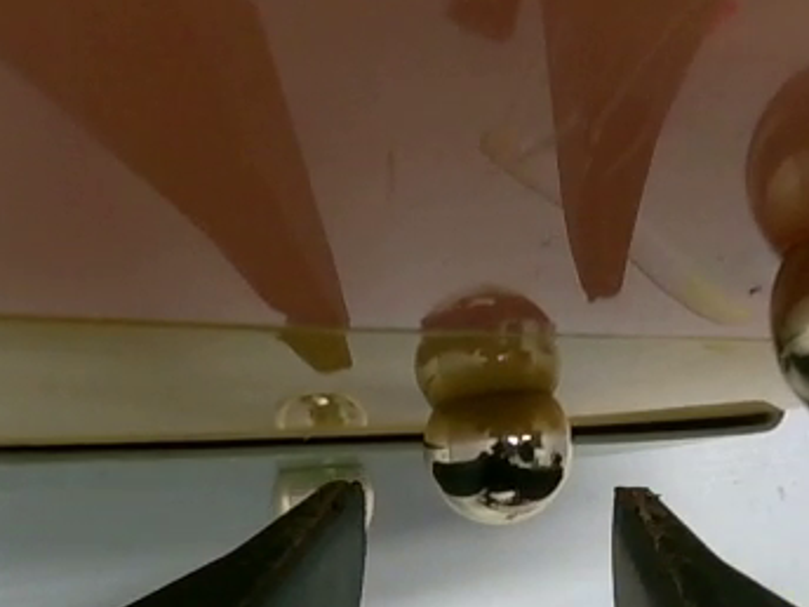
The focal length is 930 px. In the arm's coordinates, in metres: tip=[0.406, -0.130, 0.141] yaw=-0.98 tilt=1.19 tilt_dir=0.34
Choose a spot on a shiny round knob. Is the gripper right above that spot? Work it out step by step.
Shiny round knob: pixel (495, 450)
Going straight down, the gripper lands at: (485, 505)
Error right in the picture ≈ -0.007 m
Error up in the picture ≈ 0.006 m
Picture right, in the arm's axes = (cos(yaw), sin(yaw)) = (cos(-0.98), sin(-0.98)) = (0.557, -0.830)
Picture up, in the arm's axes = (-sin(yaw), cos(yaw)) = (0.830, 0.557)
Move = error right × picture right + error up × picture up = -0.007 × (0.557, -0.830) + 0.006 × (0.830, 0.557) = (0.001, 0.009) m
New position = tip + move = (0.406, -0.130) + (0.001, 0.009) = (0.407, -0.121) m
Distance to move = √(0.001² + 0.009²) = 0.009 m
Lined up (within 0.02 m)? 0.009 < 0.02, so yes
